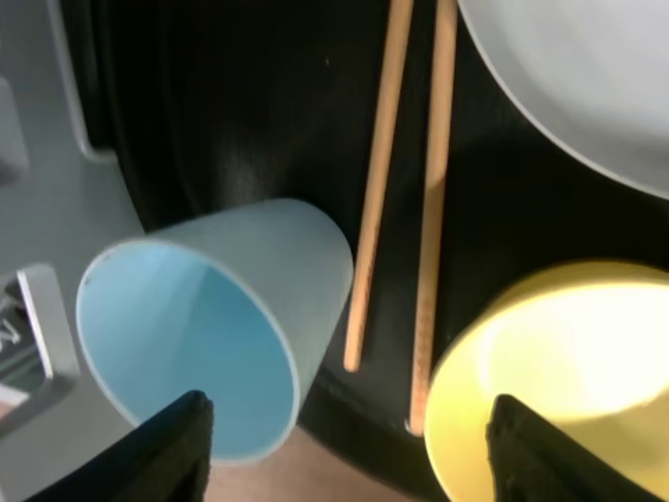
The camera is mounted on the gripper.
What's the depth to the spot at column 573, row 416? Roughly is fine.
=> In this image, the depth of the spot at column 573, row 416 is roughly 19 centimeters.
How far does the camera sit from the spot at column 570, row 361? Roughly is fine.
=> The camera is separated from the spot at column 570, row 361 by 18 centimeters.
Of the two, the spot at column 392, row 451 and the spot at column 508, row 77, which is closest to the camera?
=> In the comparison between the spot at column 392, row 451 and the spot at column 508, row 77, the closer to the camera is the spot at column 508, row 77.
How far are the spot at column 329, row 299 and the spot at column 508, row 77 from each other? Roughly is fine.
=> The estimated distance from the spot at column 508, row 77 to the spot at column 329, row 299 is 9 centimeters.
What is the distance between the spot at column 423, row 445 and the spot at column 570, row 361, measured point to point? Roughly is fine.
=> The distance of the spot at column 423, row 445 from the spot at column 570, row 361 is about 8 centimeters.
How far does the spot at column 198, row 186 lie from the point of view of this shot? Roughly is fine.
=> From where the picture was taken, the spot at column 198, row 186 is about 21 centimeters away.
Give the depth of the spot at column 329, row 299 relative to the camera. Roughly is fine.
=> The camera sees the spot at column 329, row 299 at a depth of 16 centimeters.
